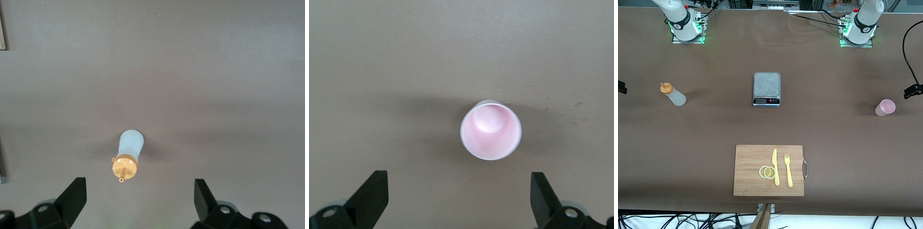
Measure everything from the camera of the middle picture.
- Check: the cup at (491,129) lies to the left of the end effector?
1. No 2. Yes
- 1
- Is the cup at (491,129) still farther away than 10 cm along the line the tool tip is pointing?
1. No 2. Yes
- 2
